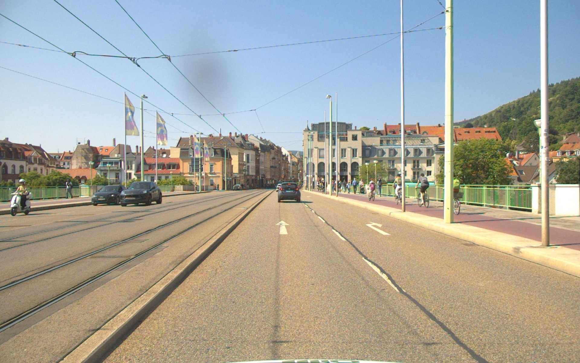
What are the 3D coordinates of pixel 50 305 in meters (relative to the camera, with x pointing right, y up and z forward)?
(-2.87, -1.42, 5.73)

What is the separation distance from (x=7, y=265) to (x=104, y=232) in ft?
17.3

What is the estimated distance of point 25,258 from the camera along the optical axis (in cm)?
917

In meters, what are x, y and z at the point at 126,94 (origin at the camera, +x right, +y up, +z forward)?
(-16.70, 7.93, 48.26)

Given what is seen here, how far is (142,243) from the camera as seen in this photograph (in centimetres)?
1145

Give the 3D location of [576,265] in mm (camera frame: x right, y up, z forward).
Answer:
(4784, -1405, 8293)

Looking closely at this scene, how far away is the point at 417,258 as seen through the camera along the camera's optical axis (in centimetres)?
980

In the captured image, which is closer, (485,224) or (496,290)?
(496,290)

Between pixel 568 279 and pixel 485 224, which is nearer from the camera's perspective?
pixel 568 279

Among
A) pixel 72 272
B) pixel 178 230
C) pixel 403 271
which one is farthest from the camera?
pixel 178 230

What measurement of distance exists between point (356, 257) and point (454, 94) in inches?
335

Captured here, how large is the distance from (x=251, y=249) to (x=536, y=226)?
27.5ft

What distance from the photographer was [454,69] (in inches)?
638

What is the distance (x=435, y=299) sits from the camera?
21.0 ft

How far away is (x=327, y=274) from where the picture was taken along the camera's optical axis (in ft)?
26.2

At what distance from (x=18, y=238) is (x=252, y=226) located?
694cm

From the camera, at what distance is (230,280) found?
297 inches

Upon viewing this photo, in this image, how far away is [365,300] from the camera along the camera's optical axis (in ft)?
20.7

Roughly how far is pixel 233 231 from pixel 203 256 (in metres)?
5.26

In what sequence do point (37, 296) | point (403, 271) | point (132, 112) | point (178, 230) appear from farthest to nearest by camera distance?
point (132, 112), point (178, 230), point (403, 271), point (37, 296)

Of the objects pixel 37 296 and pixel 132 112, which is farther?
pixel 132 112

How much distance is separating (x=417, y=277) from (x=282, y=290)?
236 cm

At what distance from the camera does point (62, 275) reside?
7604 mm
